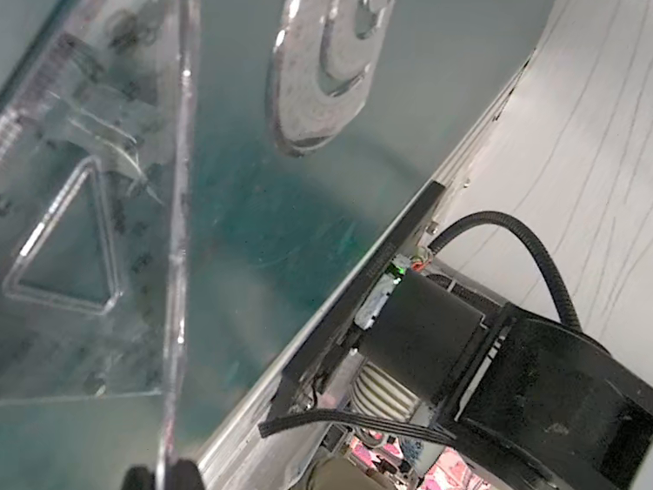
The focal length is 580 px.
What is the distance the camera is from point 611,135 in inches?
23.70

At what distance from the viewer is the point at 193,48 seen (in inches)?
3.38

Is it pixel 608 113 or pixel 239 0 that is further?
pixel 608 113

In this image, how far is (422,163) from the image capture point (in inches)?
14.06

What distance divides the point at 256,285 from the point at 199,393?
4.2 centimetres

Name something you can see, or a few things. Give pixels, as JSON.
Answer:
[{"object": "clear set square", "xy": [53, 250]}, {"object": "thin clear ruler", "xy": [166, 437]}]

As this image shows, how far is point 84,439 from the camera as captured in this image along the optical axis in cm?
13.2

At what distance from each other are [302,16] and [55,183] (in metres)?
0.063

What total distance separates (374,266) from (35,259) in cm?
31.4

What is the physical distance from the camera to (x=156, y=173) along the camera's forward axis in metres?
0.096

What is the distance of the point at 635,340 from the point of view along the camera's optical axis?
0.710m

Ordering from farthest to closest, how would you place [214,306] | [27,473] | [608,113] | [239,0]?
[608,113] > [214,306] > [27,473] > [239,0]

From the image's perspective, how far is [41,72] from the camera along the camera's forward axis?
0.060 metres

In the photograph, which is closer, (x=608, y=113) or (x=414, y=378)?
(x=414, y=378)

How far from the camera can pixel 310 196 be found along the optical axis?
0.191 metres

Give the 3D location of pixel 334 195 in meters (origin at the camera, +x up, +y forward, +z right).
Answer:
(0.017, 0.220, 0.001)

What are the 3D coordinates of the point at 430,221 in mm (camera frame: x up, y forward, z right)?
(19, 482, 72)

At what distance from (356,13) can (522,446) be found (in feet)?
0.887
